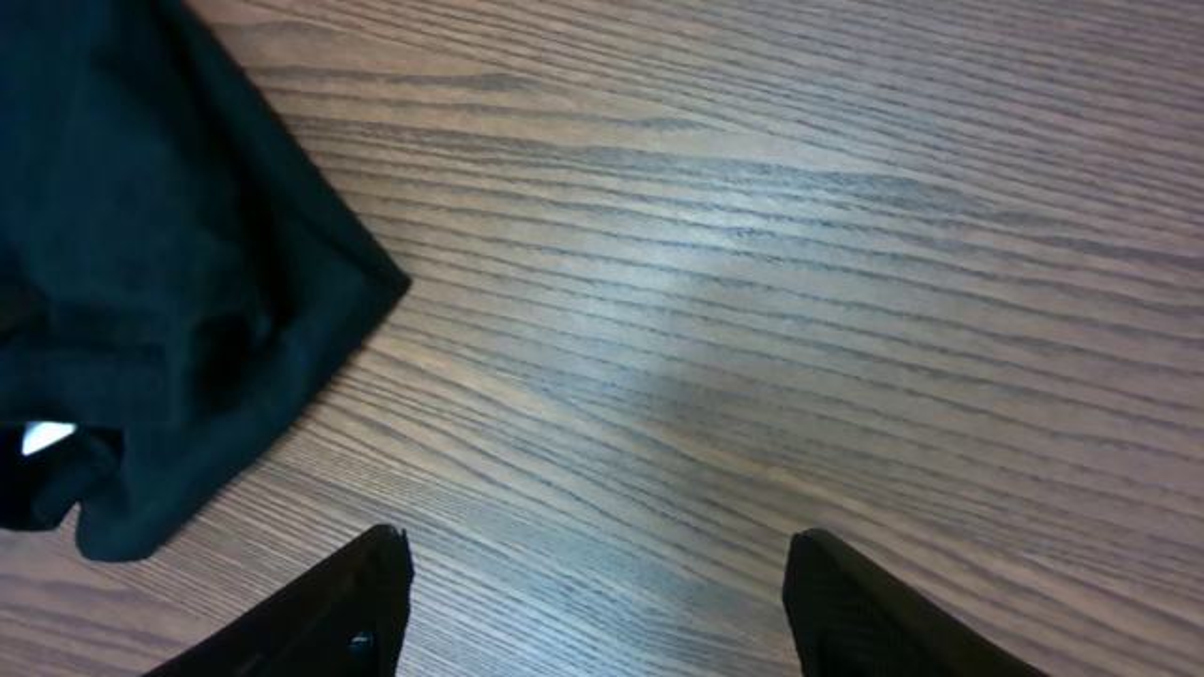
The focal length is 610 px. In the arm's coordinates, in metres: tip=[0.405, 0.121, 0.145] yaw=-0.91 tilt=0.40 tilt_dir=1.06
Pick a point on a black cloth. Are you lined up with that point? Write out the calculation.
Black cloth: pixel (202, 283)
Spot straight below the gripper: (659, 398)
Error right in the picture ≈ -0.187 m
Error up in the picture ≈ 0.046 m
Picture right, in the arm's axes = (cos(yaw), sin(yaw)) = (cos(-0.91), sin(-0.91)) = (0.614, -0.790)
Picture up, in the arm's axes = (-sin(yaw), cos(yaw)) = (0.790, 0.614)
Move = error right * picture right + error up * picture up = -0.187 * (0.614, -0.790) + 0.046 * (0.790, 0.614) = (-0.078, 0.176) m
Target = tip + move = (0.405, 0.121) + (-0.078, 0.176) = (0.327, 0.297) m
Length of the move = sqrt((-0.078)^2 + 0.176^2) = 0.193 m
Lined up (within 0.02 m)? 0.193 >= 0.02, so no
